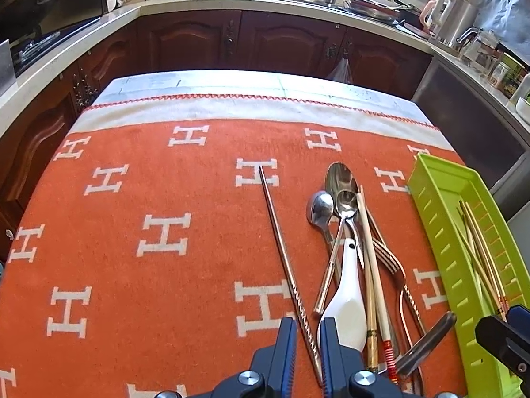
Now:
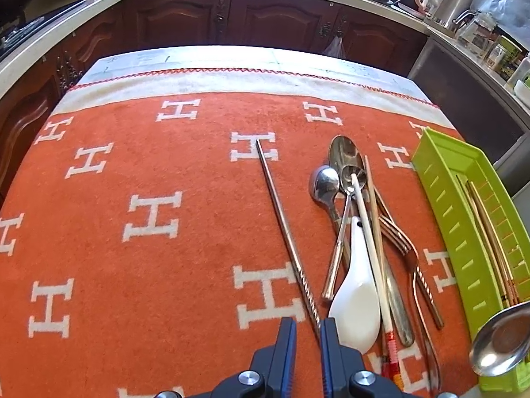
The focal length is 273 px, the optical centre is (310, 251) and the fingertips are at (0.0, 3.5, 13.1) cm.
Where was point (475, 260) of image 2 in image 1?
[464, 280]
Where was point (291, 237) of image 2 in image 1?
[287, 257]
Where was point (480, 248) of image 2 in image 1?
[468, 268]
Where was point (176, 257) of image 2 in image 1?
[184, 272]
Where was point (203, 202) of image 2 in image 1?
[209, 223]
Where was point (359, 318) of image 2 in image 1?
[347, 330]
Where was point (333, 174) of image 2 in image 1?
[329, 199]
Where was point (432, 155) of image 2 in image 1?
[425, 179]
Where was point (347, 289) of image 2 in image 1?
[336, 305]
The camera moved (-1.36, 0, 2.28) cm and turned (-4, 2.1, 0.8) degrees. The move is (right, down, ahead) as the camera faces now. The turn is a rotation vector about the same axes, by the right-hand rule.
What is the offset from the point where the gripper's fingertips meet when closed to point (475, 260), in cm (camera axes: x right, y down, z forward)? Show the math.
In image 1: (464, 280)
Lens distortion: too large to triangulate
Depth by eye ~ 21.9 cm
Right of the camera ~ 15.3 cm
Down from the camera ~ 0.8 cm
From the fingertips = (right, down, depth) - fingertips = (15.3, 0.8, 21.9) - (0.0, 3.5, 13.1) = (15.3, -2.7, 8.8) cm
Would the fingertips close on that exact spot? no
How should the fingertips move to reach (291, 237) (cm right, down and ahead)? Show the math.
In image 1: (287, 257)
Lens distortion: small
Corrected for the turn = (287, 257) rotated by (4, -2.1, -0.8) degrees = (277, 238)
Disparity in x = 277 - 291 = -14 px
Pixels from centre = 277 - 310 = -33 px
Depth = (focal length * move right - pixels from centre * move ahead) / disparity = (273 * (-1.36) - (-33) * 2.28) / (-14) = (-371.28 - (-75.24)) / (-14) = -296.04 / (-14) = 21.1 cm
Right of the camera = (x - centre x) * depth / focal length = (291 - 310) * 21.1 / 273 = -1.5 cm
Down from the camera = (y - centre y) * depth / focal length = (237 - 251) * 21.1 / 273 = -1.1 cm
From the fingertips = (right, down, depth) - fingertips = (-1.5, -1.1, 21.1) - (0.0, 3.5, 13.1) = (-1.5, -4.6, 8.0) cm
Would the fingertips close on that exact spot? no
